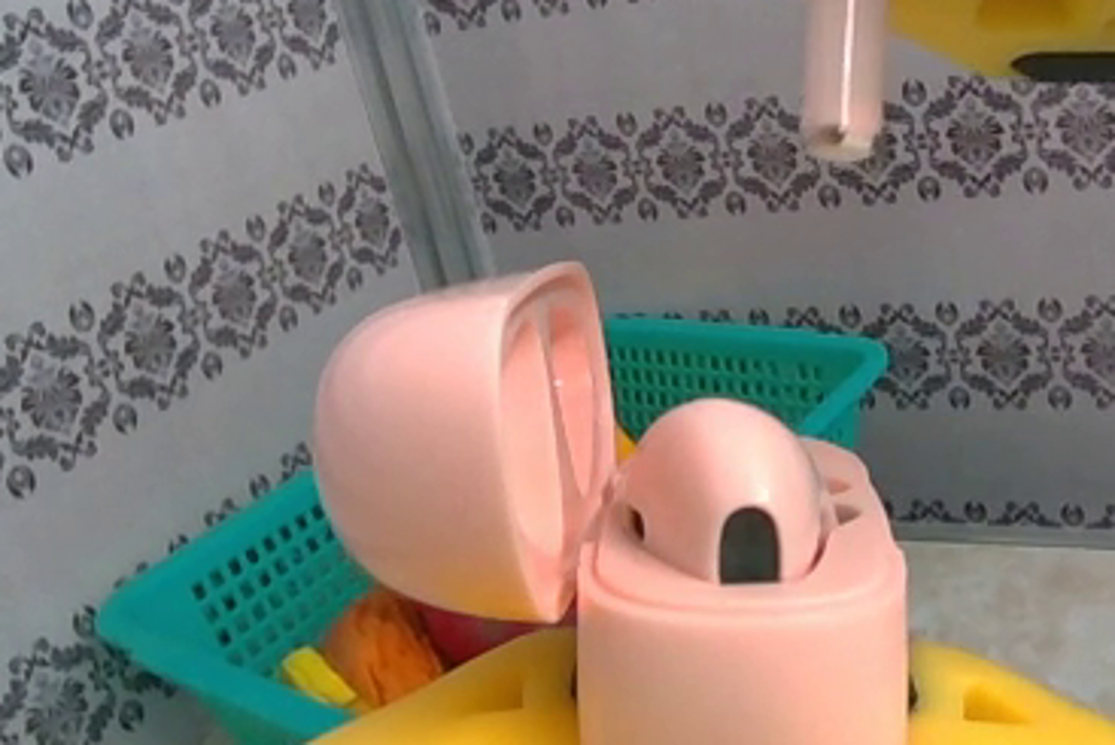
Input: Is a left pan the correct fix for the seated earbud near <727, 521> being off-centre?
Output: no
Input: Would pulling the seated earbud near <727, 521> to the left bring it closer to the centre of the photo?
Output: yes
